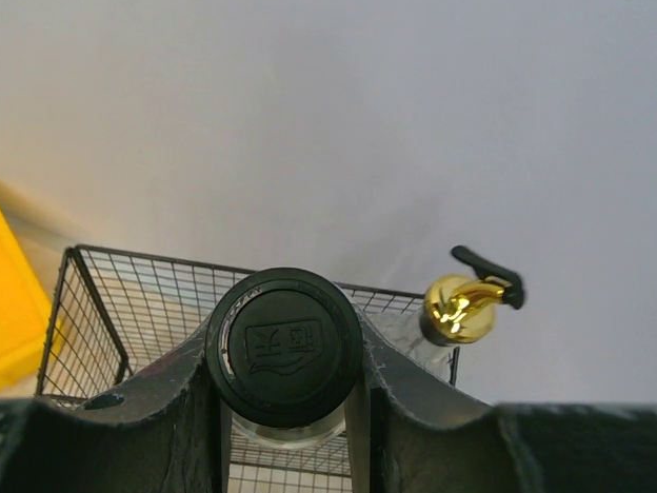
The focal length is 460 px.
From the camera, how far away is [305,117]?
302mm

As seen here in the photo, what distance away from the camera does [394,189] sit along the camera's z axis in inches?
12.82

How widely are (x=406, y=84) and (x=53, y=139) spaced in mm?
334

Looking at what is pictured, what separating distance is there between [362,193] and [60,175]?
0.320 meters

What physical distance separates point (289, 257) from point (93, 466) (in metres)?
0.386

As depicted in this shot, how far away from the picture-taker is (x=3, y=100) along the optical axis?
38.6 cm

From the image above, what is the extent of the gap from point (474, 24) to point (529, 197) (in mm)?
117

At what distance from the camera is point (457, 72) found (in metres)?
0.248

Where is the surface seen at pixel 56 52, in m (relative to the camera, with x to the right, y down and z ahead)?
(-0.202, -0.144, 0.325)

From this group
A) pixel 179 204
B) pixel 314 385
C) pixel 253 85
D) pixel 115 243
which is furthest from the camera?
pixel 115 243

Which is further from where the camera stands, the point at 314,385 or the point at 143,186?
the point at 143,186

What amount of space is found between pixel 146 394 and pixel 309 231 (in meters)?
0.320

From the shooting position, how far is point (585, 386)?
431 millimetres

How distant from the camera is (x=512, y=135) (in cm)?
26.7

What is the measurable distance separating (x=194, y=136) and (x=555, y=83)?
0.810 ft

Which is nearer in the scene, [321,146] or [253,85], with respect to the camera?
[253,85]

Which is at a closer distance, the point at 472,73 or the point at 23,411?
the point at 23,411

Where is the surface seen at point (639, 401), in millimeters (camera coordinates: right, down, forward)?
(281, 140, 421)

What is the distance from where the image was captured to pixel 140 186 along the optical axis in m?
0.421

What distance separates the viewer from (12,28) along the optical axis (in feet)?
1.051

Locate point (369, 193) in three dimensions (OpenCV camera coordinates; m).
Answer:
(0.029, -0.039, 0.337)

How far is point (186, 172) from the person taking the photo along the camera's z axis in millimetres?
385

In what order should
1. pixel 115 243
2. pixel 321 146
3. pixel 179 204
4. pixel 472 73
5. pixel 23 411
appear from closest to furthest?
1. pixel 23 411
2. pixel 472 73
3. pixel 321 146
4. pixel 179 204
5. pixel 115 243
